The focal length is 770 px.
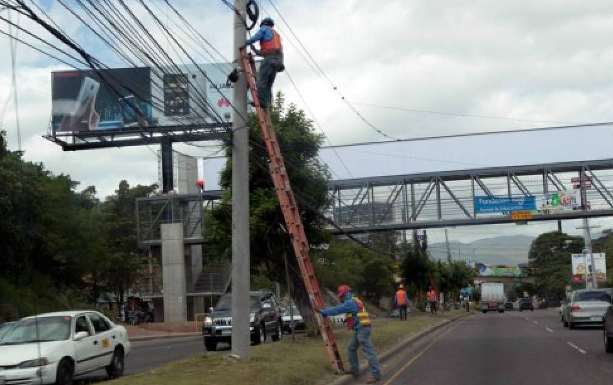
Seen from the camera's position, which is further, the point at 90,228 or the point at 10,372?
the point at 90,228

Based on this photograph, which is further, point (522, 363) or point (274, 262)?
point (274, 262)

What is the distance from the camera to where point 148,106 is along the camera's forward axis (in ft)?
171

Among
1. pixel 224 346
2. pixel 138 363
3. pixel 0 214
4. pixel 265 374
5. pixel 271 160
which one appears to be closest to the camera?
pixel 265 374

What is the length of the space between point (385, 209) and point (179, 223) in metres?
14.1

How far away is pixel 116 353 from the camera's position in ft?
53.9

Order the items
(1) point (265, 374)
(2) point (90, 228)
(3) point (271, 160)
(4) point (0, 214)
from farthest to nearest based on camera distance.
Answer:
(2) point (90, 228) > (4) point (0, 214) > (3) point (271, 160) > (1) point (265, 374)

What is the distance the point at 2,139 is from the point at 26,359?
26978 millimetres

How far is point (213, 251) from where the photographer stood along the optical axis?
23.1 m

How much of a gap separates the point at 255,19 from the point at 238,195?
3802 mm

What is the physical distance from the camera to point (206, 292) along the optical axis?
57.4 m

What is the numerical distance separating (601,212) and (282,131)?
82.9 feet

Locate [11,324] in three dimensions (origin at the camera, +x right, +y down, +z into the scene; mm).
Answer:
(-5848, 2623, 15342)

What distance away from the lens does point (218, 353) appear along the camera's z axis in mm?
15906

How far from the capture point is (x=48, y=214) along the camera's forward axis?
42.8 m

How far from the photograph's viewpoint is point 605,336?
18.5 m

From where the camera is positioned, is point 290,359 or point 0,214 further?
point 0,214

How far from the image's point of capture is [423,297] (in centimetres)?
5579

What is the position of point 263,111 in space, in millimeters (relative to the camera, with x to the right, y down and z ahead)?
(-868, -1629, 15606)

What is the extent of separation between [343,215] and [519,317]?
14.3m

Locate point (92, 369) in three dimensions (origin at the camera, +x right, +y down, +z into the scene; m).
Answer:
(-4.23, 3.50, 15.27)

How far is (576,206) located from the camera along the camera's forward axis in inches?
1647

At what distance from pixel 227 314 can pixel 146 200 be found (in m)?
24.2
